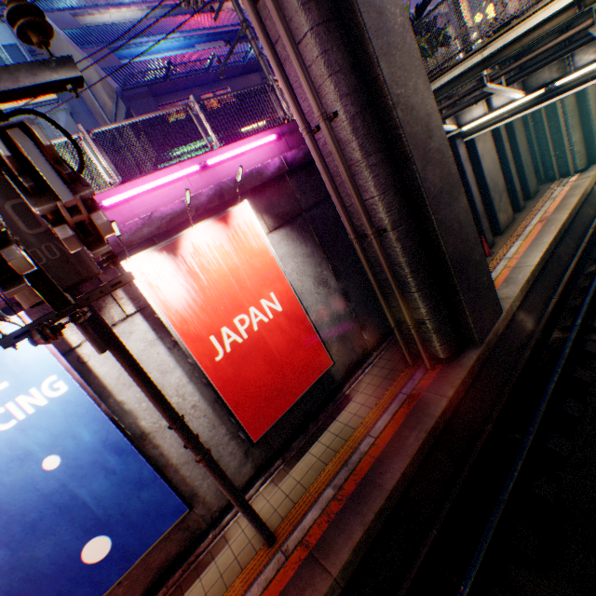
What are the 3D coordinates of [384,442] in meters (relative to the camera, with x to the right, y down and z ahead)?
(1.85, 3.10, 6.38)

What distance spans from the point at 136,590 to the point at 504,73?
13382 mm

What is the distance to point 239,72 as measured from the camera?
724 inches

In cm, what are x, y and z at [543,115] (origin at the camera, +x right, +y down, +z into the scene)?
(1134, -841, 1377)

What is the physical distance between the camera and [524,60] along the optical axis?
6.61 meters

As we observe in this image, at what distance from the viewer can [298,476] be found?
6676 millimetres

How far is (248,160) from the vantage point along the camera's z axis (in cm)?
740

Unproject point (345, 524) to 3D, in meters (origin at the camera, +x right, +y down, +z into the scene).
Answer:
(0.84, 4.03, 5.30)

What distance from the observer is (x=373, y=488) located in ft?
18.4

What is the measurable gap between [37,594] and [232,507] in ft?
10.7

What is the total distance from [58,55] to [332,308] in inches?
863

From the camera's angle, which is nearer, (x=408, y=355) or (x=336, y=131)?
(x=336, y=131)

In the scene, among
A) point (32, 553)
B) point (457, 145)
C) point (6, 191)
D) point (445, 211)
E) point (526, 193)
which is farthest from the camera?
point (526, 193)

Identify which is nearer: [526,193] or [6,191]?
[6,191]

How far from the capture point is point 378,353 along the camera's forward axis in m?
9.19

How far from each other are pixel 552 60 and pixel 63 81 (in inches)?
392

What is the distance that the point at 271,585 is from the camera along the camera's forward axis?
16.4 ft

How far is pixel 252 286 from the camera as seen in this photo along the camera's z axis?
631 cm

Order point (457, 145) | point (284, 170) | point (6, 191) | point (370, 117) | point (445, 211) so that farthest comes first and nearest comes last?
point (457, 145), point (284, 170), point (445, 211), point (370, 117), point (6, 191)

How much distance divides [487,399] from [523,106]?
8853 millimetres

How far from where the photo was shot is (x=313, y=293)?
8031 millimetres

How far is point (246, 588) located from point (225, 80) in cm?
2299

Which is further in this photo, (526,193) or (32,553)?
(526,193)
